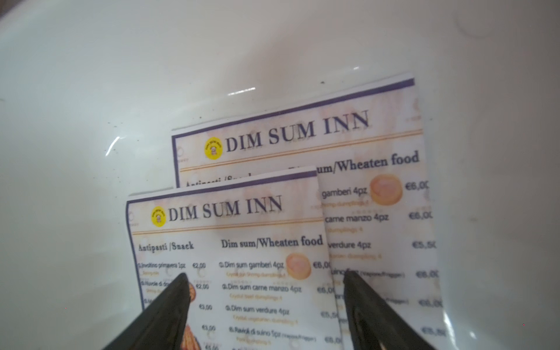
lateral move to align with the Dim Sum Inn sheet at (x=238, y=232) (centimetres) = 1.9 left
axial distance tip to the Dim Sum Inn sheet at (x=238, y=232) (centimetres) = 2.7
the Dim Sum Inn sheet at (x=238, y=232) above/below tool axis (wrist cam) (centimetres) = 0.6 up
